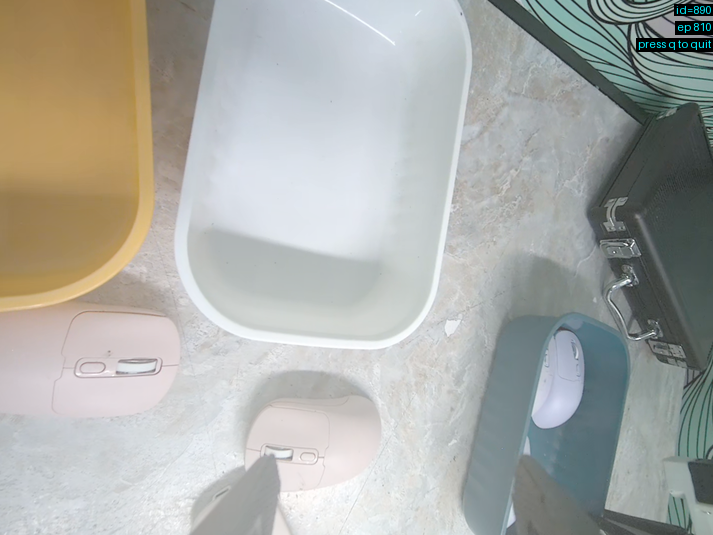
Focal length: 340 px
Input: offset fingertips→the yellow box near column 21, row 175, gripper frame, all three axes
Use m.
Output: left 0.200, then up 0.051, then forward 0.122
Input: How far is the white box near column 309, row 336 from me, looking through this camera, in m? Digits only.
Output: 0.202
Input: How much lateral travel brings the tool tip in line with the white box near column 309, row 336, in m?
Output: left 0.051
